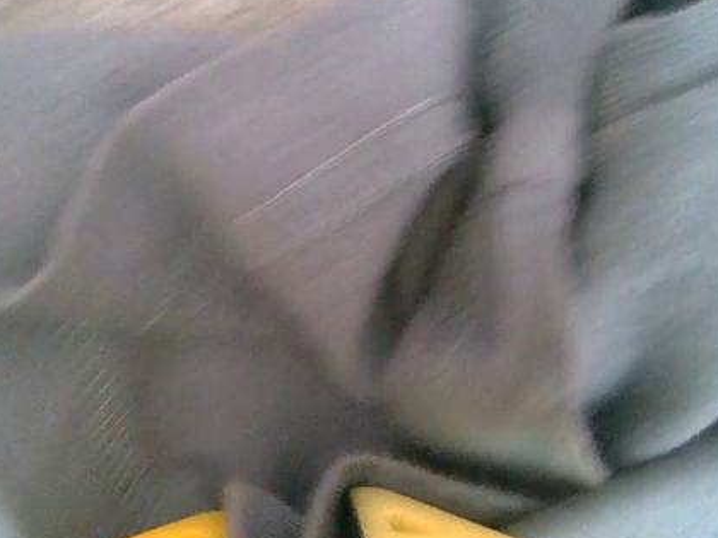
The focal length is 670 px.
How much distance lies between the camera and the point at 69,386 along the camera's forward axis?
95mm

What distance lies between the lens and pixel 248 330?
0.319 ft

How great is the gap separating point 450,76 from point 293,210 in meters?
0.028

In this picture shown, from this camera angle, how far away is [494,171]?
9.6cm

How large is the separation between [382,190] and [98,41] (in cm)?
4.4

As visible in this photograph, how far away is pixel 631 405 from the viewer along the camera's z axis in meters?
0.103

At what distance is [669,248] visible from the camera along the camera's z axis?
0.097 metres

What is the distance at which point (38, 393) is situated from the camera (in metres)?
0.095

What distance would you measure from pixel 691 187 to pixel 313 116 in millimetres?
52

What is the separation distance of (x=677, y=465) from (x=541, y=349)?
33 millimetres

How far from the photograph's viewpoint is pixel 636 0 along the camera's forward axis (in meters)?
0.096

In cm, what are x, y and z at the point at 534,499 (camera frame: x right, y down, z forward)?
(2.6, 3.5, 10.4)

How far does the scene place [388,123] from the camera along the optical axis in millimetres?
93

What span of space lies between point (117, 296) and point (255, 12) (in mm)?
44

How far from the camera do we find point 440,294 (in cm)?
9.9

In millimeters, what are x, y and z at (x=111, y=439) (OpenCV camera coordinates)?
(-37, 26, 97)

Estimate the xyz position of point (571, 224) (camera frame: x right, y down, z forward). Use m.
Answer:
(0.029, -0.006, 0.096)

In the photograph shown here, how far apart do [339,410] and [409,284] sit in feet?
0.070
